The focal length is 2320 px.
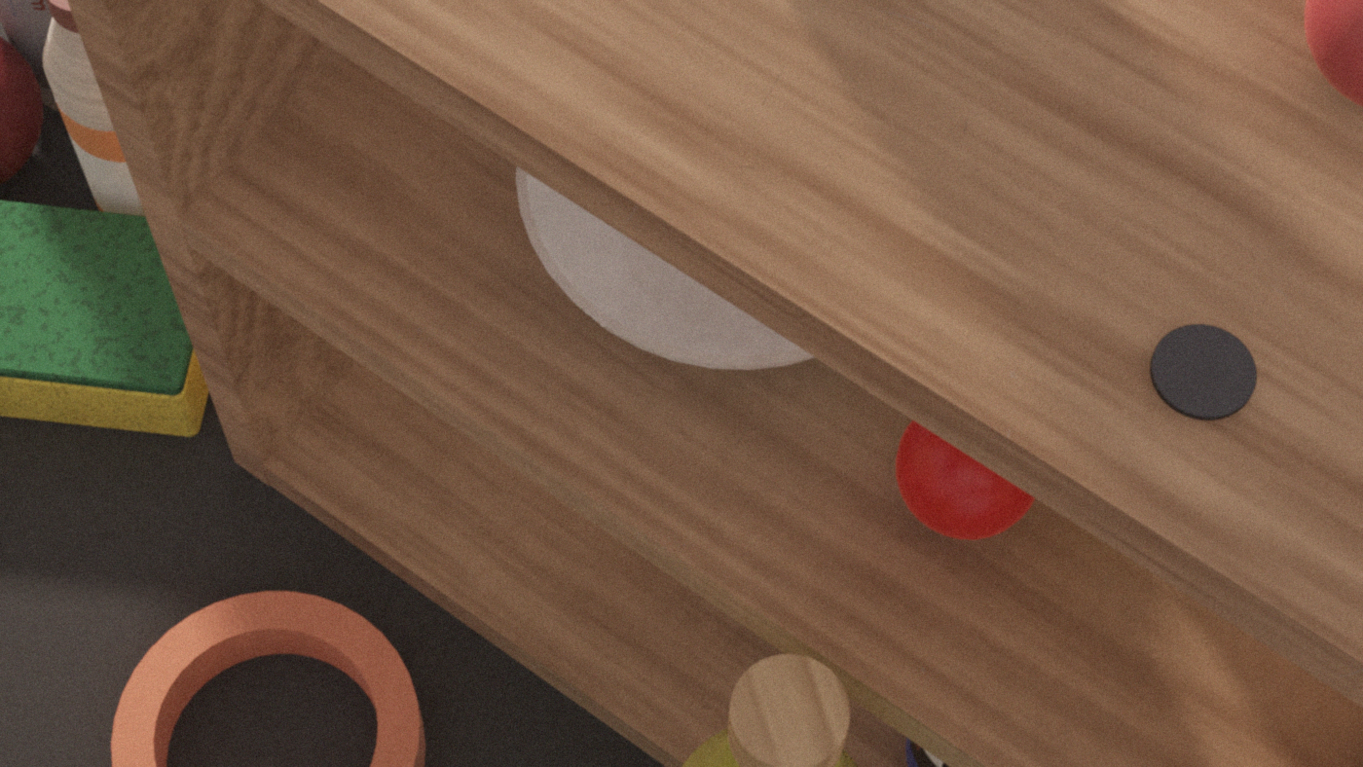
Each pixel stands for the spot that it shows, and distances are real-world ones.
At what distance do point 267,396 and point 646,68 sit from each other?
0.341 m

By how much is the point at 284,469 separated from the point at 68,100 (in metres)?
0.151

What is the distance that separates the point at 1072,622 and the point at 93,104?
0.395 metres

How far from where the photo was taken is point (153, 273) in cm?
85.1

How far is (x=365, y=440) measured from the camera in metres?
0.847

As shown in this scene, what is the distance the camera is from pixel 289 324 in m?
0.795

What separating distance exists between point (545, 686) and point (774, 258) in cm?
36.8

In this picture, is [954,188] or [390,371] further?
[390,371]

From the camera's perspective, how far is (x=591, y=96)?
1.657 feet

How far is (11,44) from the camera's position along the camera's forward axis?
0.892 m

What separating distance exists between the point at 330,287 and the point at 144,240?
0.204 meters

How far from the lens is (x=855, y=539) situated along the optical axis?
2.115ft

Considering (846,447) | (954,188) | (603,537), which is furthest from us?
(603,537)

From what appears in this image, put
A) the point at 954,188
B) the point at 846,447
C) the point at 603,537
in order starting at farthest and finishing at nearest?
the point at 603,537 → the point at 846,447 → the point at 954,188

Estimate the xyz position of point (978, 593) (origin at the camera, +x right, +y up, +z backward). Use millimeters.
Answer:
(82, -58, -638)

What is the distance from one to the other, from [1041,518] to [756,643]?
0.188m

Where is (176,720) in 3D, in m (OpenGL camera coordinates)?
(-0.177, -0.119, -0.814)

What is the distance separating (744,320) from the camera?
2.203ft

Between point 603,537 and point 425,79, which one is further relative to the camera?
point 603,537

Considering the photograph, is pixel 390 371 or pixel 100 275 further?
pixel 100 275

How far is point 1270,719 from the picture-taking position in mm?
622

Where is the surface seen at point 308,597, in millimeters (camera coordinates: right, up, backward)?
(-131, -75, -811)

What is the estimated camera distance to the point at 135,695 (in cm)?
79.3
